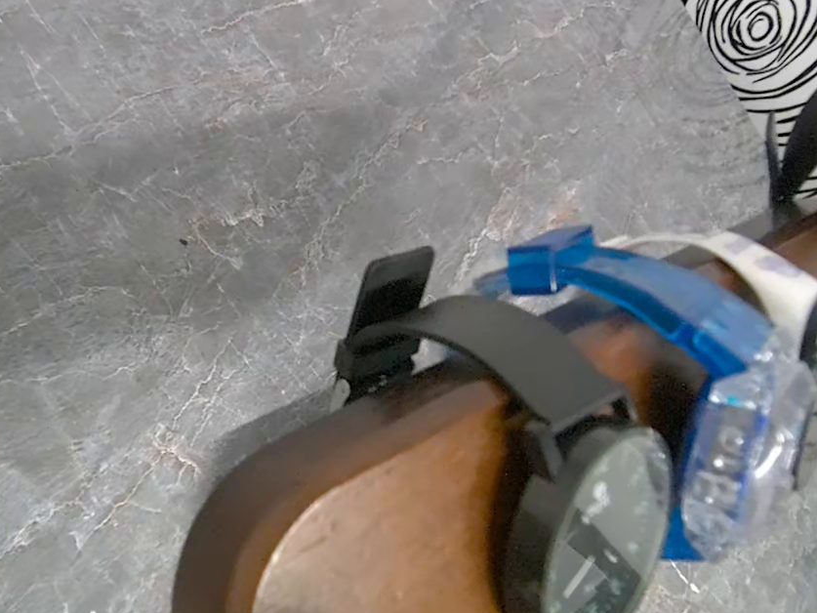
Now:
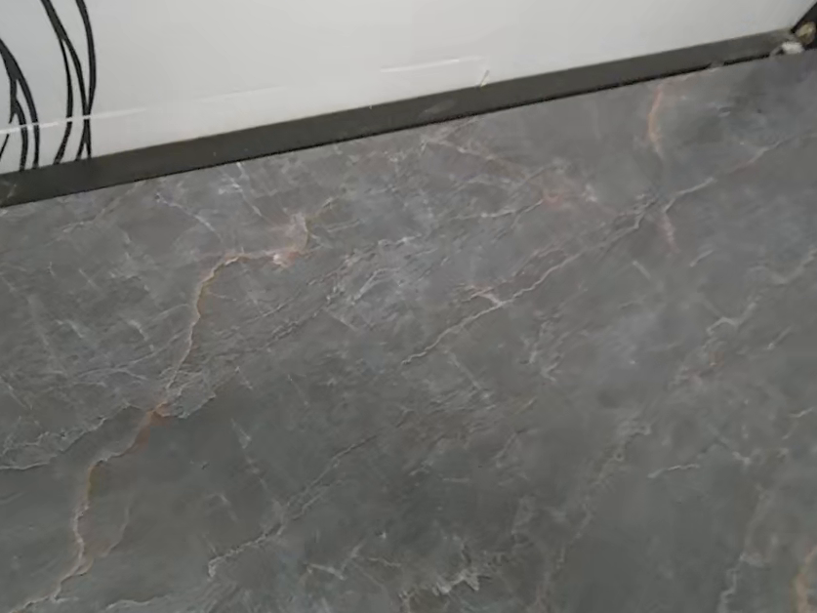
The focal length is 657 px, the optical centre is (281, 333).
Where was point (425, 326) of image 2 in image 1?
[226, 4]
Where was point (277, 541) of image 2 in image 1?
[68, 160]
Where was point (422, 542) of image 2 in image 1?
[212, 181]
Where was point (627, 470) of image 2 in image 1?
[399, 154]
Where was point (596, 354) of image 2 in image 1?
[383, 60]
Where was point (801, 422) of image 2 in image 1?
[542, 143]
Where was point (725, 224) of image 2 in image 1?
out of view
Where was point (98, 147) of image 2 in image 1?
out of view
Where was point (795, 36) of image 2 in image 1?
out of view
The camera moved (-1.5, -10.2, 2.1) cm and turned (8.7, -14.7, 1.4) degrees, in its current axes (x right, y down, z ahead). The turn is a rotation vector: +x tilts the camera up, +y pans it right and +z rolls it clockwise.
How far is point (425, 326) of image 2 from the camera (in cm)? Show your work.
In image 1: (226, 4)
Lens distortion: small, but non-square pixels can throw off triangulation
Depth ~ 33.0 cm
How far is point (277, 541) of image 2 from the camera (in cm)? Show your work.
In image 1: (68, 160)
Lens distortion: small, but non-square pixels can throw off triangulation
Depth ~ 26.8 cm
